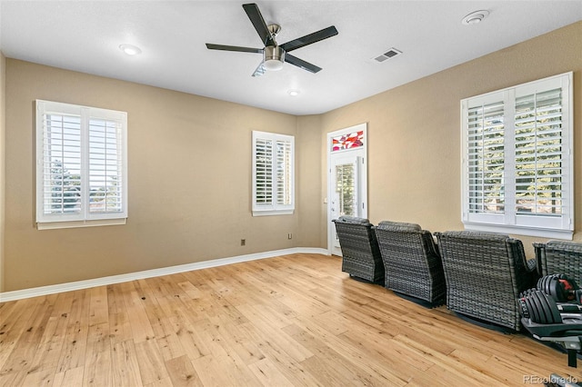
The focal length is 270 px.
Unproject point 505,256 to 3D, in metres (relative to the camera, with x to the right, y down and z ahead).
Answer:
(1.94, 0.57, 2.41)

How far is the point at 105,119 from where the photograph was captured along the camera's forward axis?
3.97 meters

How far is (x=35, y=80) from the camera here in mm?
3533

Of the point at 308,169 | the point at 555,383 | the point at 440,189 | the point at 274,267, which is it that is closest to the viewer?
the point at 555,383

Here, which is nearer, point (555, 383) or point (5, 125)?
point (555, 383)

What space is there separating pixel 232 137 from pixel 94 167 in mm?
2272

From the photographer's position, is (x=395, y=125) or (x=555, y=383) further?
(x=395, y=125)

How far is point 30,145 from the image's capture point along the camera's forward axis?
3500 mm

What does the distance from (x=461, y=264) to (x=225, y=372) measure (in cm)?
244

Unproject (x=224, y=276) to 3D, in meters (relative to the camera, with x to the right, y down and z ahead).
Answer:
(-1.07, 1.34, 4.29)

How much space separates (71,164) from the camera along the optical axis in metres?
3.71

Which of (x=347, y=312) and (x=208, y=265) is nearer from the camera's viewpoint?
(x=347, y=312)

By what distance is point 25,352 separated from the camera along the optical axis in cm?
227

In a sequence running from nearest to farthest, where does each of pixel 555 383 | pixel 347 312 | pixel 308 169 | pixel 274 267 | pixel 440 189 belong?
1. pixel 555 383
2. pixel 347 312
3. pixel 440 189
4. pixel 274 267
5. pixel 308 169

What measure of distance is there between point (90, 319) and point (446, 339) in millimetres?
3598

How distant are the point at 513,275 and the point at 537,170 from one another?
1.34m

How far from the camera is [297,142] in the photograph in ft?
19.9

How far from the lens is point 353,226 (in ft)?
12.8

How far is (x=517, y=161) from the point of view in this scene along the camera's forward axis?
310cm

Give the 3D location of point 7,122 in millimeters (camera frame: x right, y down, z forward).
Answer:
(-3592, -905, 3387)

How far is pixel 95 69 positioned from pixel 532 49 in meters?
5.50

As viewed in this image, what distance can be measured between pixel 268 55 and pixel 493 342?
3400mm

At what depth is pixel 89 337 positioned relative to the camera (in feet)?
8.21
